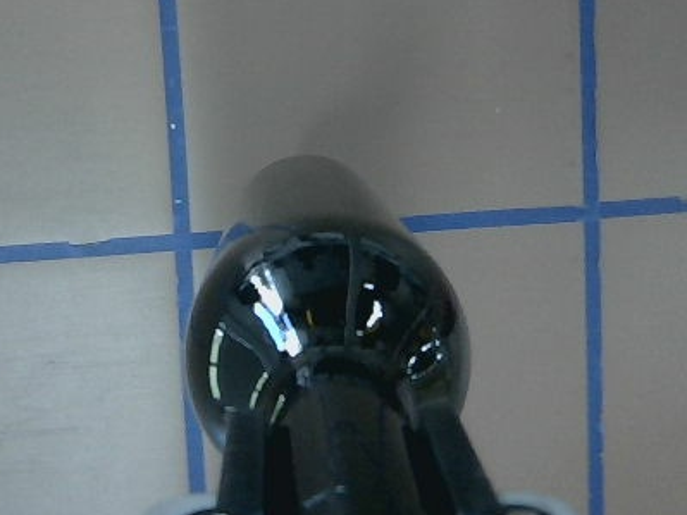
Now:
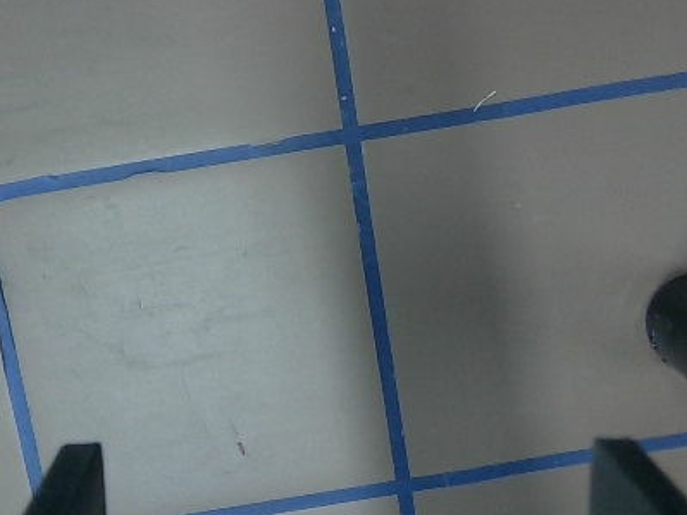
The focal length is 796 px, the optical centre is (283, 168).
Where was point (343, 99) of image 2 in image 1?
[177, 202]
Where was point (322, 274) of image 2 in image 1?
[137, 392]
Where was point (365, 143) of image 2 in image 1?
[196, 253]
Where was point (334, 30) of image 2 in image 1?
[173, 126]
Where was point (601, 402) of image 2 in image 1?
out of view
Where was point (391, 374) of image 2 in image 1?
hidden
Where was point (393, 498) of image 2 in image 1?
out of view
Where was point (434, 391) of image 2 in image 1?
out of view
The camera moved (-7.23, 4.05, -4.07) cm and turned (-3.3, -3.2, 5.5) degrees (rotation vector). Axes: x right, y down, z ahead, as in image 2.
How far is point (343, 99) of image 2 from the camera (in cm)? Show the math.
Match in image 1: (177, 202)
Lens distortion: small
With the camera's turn undone = (177, 202) rotated by (3.3, 3.2, -5.5) degrees = (224, 164)
Disparity in x = 224 − 343 = -119 px
Pixels from centre = 224 − 283 = -59 px
Depth = (focal length × move right − pixels from centre × move ahead) / disparity = (796 × (-7.23) − (-59) × (-4.07)) / (-119) = (-5755.08 − 240.13) / (-119) = -5995.21 / (-119) = 50.4 cm
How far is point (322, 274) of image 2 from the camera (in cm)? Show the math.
Match in image 1: (137, 392)
Lens distortion: small
With the camera's turn undone = (137, 392) rotated by (3.3, 3.2, -5.5) degrees = (204, 352)
Disparity in x = 204 − 322 = -118 px
Pixels from centre = 204 − 283 = -79 px
Depth = (focal length × move right − pixels from centre × move ahead) / disparity = (796 × (-7.23) − (-79) × (-4.07)) / (-118) = (-5755.08 − 321.53) / (-118) = -6076.61 / (-118) = 51.5 cm
